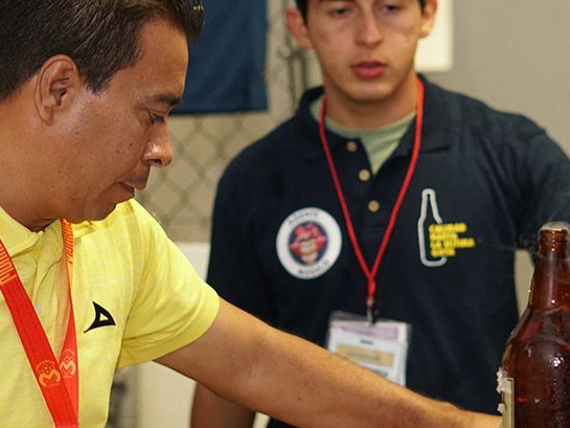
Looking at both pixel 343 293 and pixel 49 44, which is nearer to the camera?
pixel 49 44

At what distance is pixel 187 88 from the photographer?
10.1ft

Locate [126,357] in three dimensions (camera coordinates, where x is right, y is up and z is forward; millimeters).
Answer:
(-219, -197, 1556)

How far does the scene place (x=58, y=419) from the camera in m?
1.25

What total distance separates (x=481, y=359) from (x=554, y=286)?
2.69 feet

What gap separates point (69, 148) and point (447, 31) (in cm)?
180

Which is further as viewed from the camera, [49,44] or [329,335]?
[329,335]

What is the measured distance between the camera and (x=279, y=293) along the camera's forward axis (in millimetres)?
2022

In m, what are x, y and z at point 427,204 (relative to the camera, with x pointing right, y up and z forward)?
(0.25, 0.02, 1.98)

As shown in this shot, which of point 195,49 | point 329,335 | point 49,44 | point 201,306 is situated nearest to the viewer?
point 49,44

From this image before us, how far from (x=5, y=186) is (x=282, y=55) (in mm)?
1825

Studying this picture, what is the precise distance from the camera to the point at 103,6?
1.26 meters

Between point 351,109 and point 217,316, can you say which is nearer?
point 217,316

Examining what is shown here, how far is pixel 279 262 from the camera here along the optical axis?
200cm

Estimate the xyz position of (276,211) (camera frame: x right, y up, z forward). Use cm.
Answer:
(-2, 0, 205)

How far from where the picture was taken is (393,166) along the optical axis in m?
2.02

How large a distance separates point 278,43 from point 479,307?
5.22 ft

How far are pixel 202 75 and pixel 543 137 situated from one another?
128cm

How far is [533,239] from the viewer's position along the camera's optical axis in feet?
6.41

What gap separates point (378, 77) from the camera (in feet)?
6.58

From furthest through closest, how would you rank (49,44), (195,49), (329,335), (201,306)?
(195,49)
(329,335)
(201,306)
(49,44)

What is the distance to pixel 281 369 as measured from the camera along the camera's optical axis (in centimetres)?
159

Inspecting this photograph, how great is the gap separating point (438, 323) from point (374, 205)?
0.78 feet
